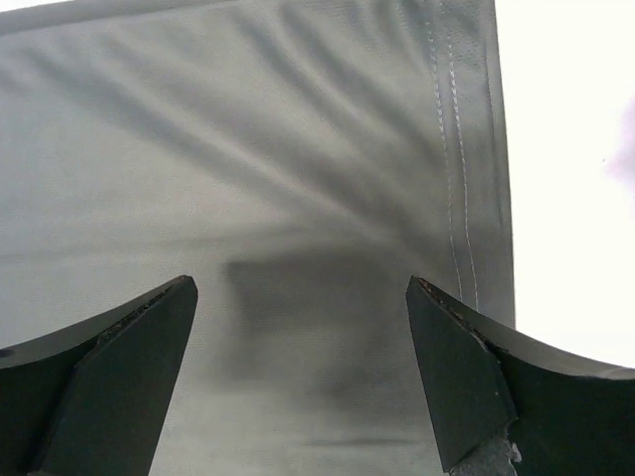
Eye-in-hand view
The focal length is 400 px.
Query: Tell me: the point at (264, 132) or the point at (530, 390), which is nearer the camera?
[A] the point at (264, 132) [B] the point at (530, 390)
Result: [B] the point at (530, 390)
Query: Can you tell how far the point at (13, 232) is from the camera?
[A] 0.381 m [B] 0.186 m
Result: [B] 0.186 m
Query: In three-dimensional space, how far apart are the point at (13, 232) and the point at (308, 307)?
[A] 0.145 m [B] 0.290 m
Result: [A] 0.145 m
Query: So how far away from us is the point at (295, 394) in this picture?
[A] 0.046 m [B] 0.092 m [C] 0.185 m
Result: [C] 0.185 m
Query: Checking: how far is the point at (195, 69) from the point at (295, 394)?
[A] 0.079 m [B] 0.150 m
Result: [B] 0.150 m
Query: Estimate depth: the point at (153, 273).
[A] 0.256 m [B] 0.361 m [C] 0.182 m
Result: [C] 0.182 m
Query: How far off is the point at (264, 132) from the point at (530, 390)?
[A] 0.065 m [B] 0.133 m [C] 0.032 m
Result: [B] 0.133 m
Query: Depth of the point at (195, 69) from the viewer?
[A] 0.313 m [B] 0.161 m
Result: [B] 0.161 m
